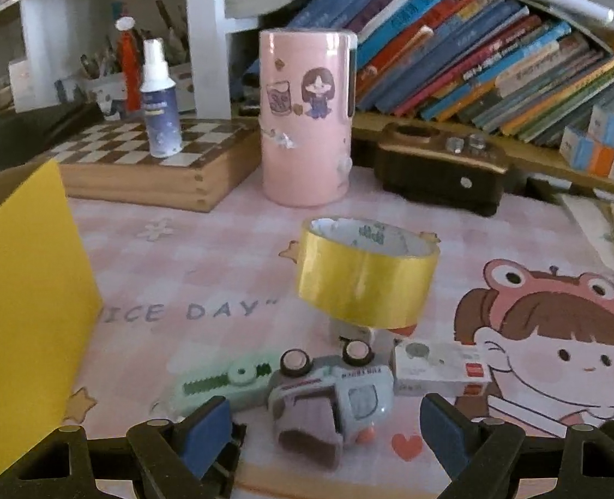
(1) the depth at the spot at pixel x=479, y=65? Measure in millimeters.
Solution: Approximately 425 millimeters.
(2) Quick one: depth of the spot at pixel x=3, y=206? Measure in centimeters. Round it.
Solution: Roughly 16 centimeters.
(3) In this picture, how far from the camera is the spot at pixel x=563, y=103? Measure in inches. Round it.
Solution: Close to 16 inches.
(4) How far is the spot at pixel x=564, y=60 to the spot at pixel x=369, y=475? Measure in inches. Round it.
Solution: Somewhere around 20 inches.
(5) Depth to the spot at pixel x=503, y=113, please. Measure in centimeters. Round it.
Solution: It's 46 centimeters away.
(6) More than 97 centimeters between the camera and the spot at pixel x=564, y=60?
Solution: no
